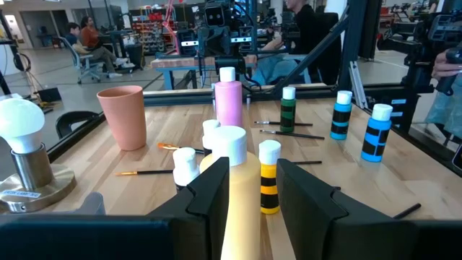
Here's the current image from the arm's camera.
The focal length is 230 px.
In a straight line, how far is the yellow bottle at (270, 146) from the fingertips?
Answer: 0.178 meters
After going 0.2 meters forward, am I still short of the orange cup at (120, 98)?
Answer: yes
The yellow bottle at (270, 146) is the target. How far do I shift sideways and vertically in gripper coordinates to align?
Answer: 0.035 meters right / 0.058 meters down
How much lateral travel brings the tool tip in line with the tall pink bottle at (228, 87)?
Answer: 0.018 meters left
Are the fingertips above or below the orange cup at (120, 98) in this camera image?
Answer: below
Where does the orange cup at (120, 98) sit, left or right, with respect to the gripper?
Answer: left
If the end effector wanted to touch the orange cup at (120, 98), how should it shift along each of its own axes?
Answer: 0.219 meters left / 0.034 meters down / 0.331 meters forward
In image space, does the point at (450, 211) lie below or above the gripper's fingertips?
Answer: below
